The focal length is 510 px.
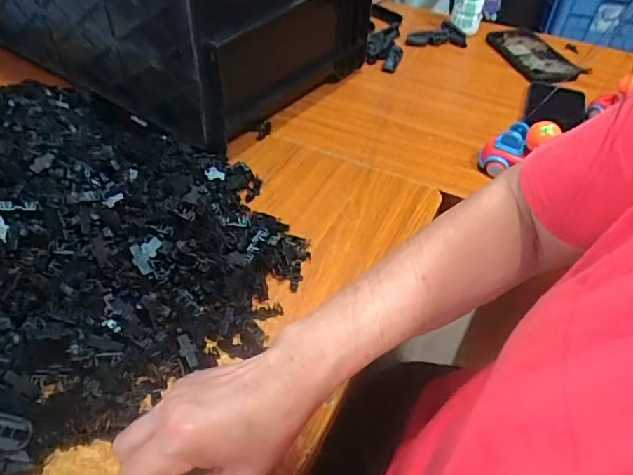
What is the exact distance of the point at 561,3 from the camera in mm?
2283

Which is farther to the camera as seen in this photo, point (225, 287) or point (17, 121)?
point (17, 121)

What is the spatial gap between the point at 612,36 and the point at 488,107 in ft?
6.999

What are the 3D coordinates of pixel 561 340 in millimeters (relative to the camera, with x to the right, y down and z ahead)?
(120, 50, 249)

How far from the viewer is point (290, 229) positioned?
524 mm

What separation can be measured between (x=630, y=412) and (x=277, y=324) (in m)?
0.292

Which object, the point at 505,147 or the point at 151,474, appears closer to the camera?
the point at 151,474

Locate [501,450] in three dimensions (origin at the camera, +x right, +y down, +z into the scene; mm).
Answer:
(90, 103, 248)

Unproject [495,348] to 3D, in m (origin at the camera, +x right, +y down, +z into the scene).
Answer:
(0.184, 0.114, 0.524)

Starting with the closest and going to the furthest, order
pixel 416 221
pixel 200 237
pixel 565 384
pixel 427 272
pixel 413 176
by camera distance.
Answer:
pixel 565 384 < pixel 427 272 < pixel 200 237 < pixel 416 221 < pixel 413 176

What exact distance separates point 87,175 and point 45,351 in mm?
175

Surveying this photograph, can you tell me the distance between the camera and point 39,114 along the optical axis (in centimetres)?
57.6

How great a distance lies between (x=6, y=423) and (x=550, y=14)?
8.408 ft

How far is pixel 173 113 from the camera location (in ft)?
1.981

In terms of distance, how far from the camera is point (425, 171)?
610 millimetres

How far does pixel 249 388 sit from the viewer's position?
1.010 feet

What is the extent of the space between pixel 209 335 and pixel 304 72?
1.326ft

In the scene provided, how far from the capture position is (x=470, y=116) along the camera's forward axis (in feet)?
2.323

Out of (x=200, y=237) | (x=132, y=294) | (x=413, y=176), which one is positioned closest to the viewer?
(x=132, y=294)

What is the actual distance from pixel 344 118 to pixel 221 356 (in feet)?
1.301

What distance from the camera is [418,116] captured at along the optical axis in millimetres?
699

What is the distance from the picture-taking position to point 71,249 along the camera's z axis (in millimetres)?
421

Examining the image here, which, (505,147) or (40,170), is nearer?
(40,170)
